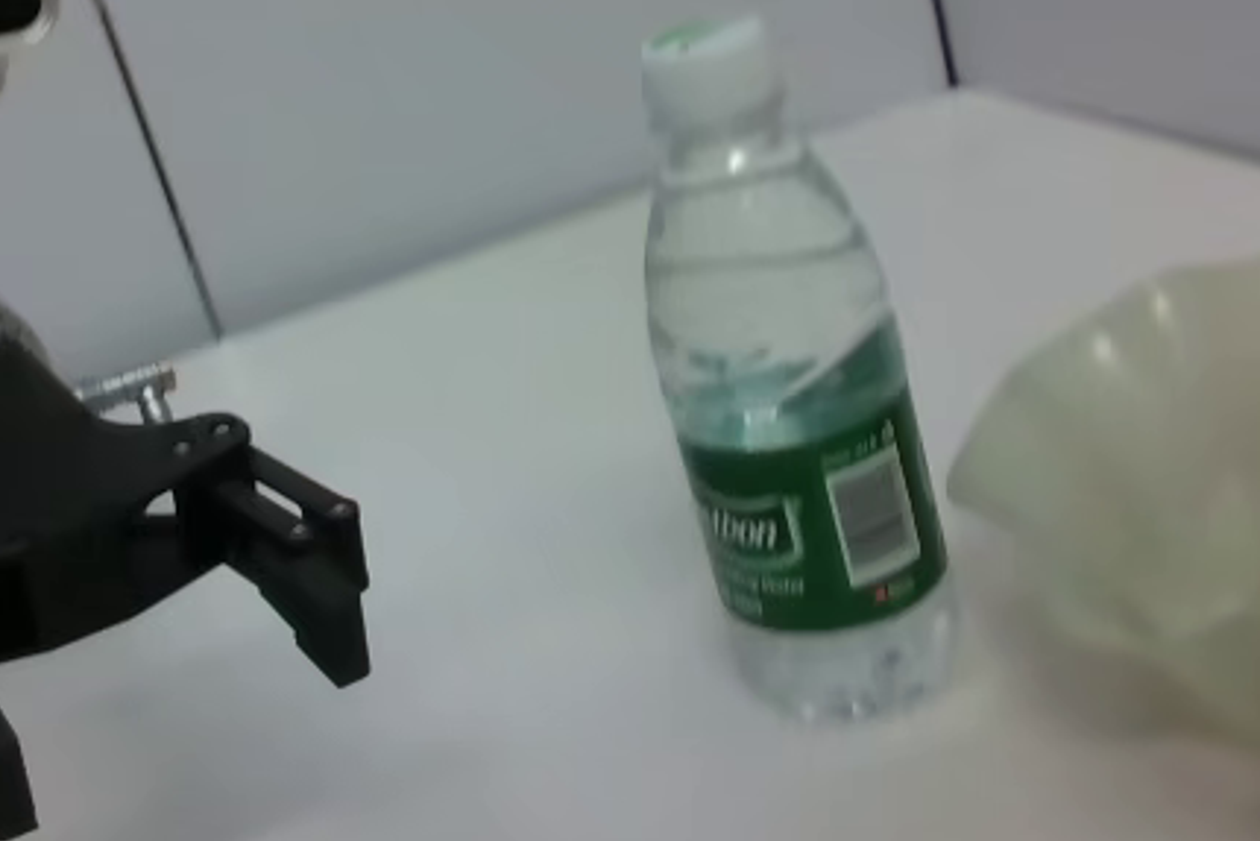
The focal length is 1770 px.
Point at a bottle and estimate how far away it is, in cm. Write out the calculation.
Pixel: (795, 429)
Edges: (698, 31), (869, 716)
Apparent size = √((869 - 698)² + (716 - 31)²) = 706 px
True size ≈ 17.9 cm
Distance = focal length · true size / apparent size = 1770 · 17.9 / 706 = 44.9 cm
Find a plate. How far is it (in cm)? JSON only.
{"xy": [1188, 490], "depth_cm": 47.8}
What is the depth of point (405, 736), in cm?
49.7
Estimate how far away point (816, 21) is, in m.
0.896
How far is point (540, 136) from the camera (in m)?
0.886
